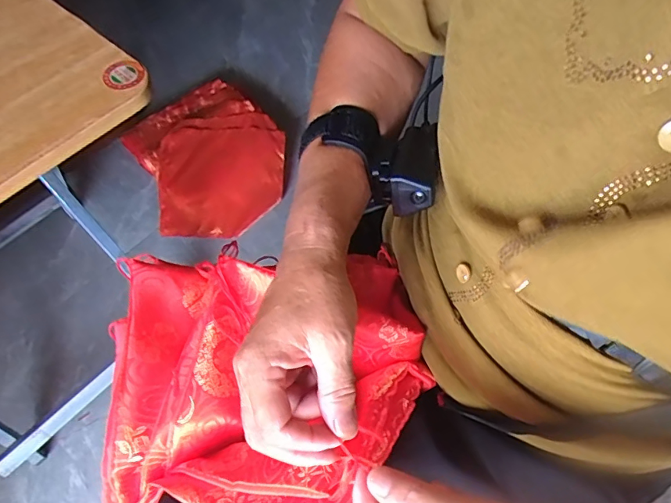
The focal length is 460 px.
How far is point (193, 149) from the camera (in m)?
0.980
